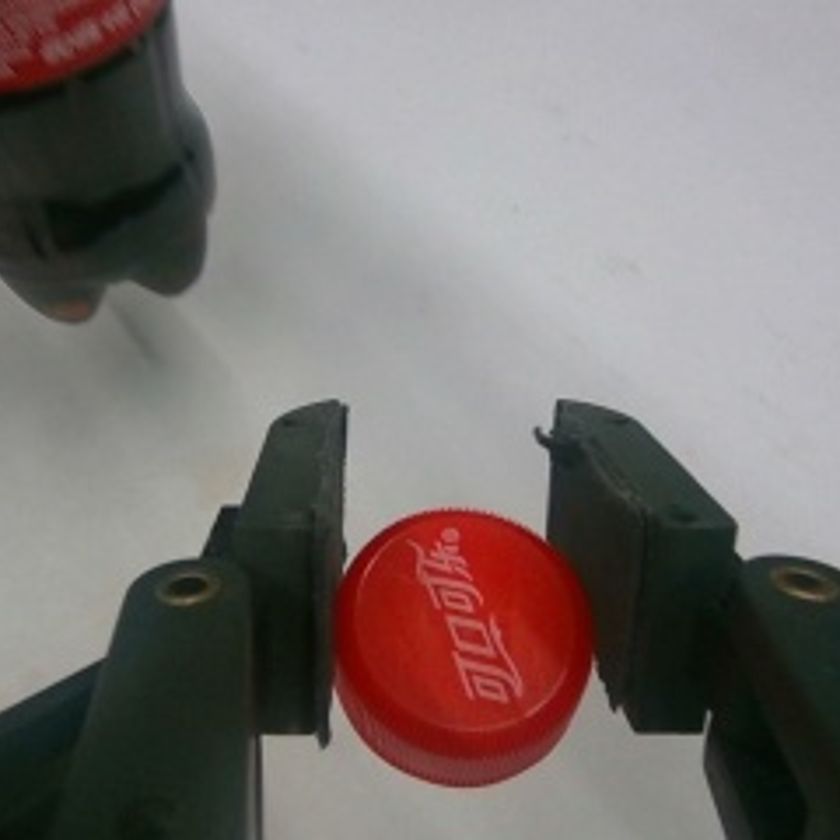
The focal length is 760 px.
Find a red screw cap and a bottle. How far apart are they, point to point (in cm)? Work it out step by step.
Red screw cap: at (463, 638), depth ~ 6.9 cm
Bottle: at (61, 145), depth ~ 13.7 cm
Difference across the image ~ 9.5 cm
Depth difference = 13.7 - 6.9 = 6.8 cm
Straight-line distance = sqrt(difference across the image**2 + depth difference**2) = sqrt(9.5**2 + 6.8**2) = 11.7 cm
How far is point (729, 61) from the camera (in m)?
0.29
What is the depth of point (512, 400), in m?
0.22
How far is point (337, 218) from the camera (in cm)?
25.9
